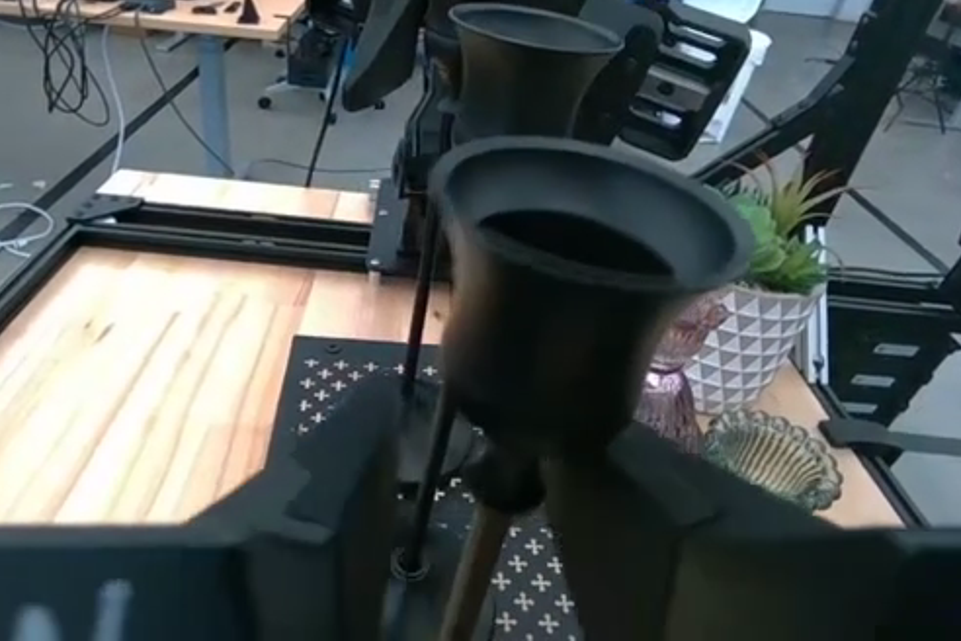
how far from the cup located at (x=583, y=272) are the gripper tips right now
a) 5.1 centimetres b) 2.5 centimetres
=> a) 5.1 centimetres
